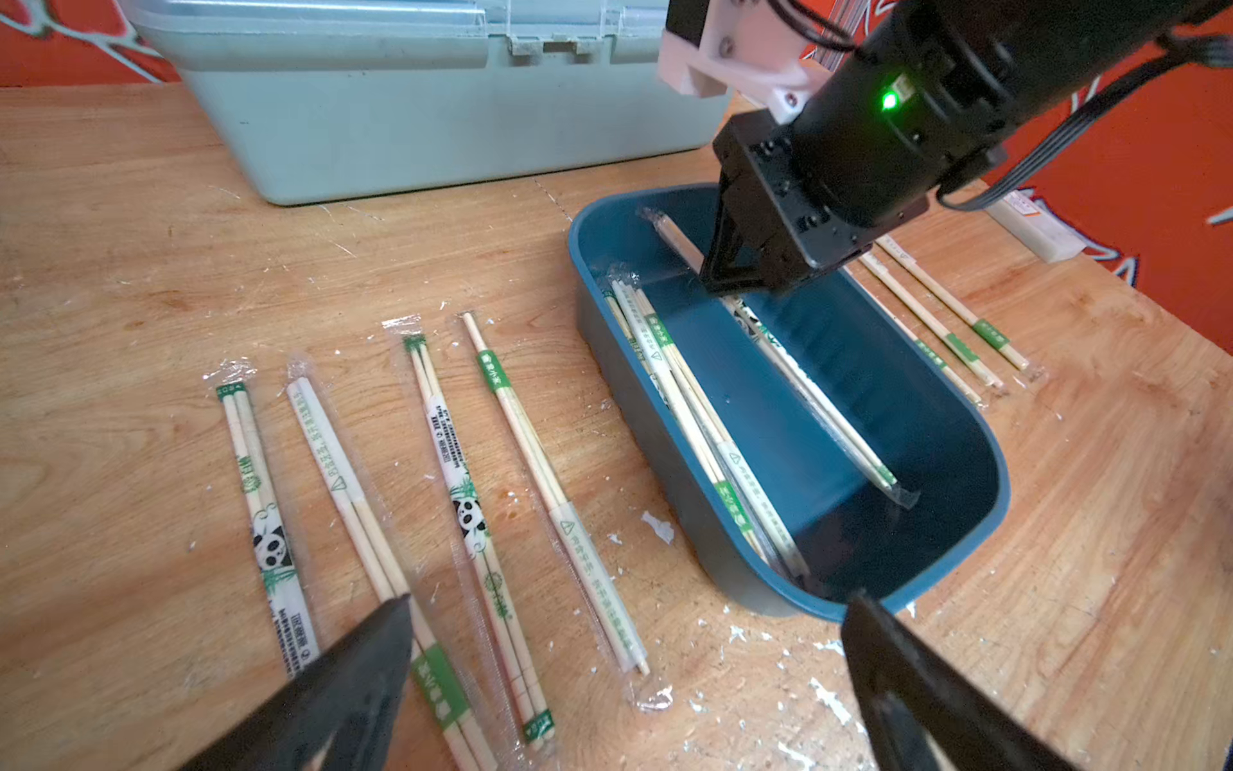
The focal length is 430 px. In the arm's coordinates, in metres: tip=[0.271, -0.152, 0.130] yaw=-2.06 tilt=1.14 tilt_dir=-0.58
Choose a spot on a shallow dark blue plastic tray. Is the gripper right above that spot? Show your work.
Shallow dark blue plastic tray: pixel (883, 550)
Going straight down, the gripper lands at: (574, 674)
Error right in the picture ≈ 0.161 m
Error up in the picture ≈ 0.053 m
Picture right, in the arm's axes = (cos(yaw), sin(yaw)) = (cos(-2.06), sin(-2.06)) = (-0.470, -0.883)
Picture up, in the arm's axes = (-sin(yaw), cos(yaw)) = (0.883, -0.470)
Move = error right · picture right + error up · picture up = 0.161 · (-0.470, -0.883) + 0.053 · (0.883, -0.470) = (-0.029, -0.167) m
New position = tip + move = (0.271, -0.152) + (-0.029, -0.167) = (0.242, -0.319) m
Distance to move = √((-0.029)² + (-0.167)²) = 0.169 m
Lined up (within 0.02 m)? 0.169 ≥ 0.02, so no
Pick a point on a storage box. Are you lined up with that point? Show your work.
Storage box: pixel (357, 97)
Going straight down, the gripper lands at: (574, 674)
Error right in the picture ≈ -0.156 m
Error up in the picture ≈ 0.266 m
Picture right, in the arm's axes = (cos(yaw), sin(yaw)) = (cos(-2.06), sin(-2.06)) = (-0.470, -0.883)
Picture up, in the arm's axes = (-sin(yaw), cos(yaw)) = (0.883, -0.470)
Move = error right · picture right + error up · picture up = -0.156 · (-0.470, -0.883) + 0.266 · (0.883, -0.470) = (0.308, 0.013) m
New position = tip + move = (0.271, -0.152) + (0.308, 0.013) = (0.579, -0.139) m
Distance to move = √(0.308² + 0.013²) = 0.308 m
Lined up (within 0.02 m)? 0.308 ≥ 0.02, so no
